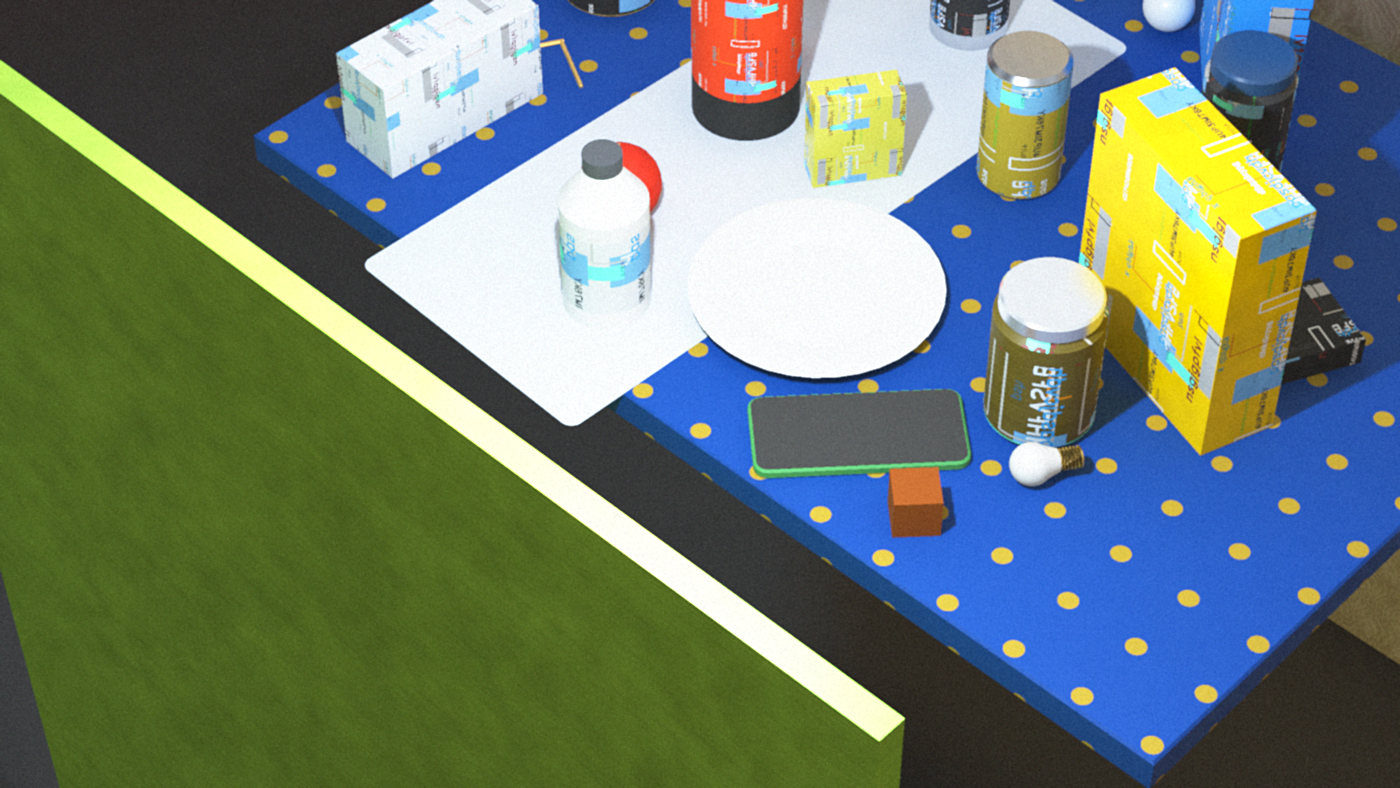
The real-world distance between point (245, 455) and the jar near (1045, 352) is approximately 0.55 metres.
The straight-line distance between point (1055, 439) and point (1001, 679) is 0.20 metres.
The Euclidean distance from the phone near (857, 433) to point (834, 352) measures 0.08 metres.
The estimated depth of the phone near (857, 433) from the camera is 2.07 metres.
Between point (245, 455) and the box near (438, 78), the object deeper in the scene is the box near (438, 78).
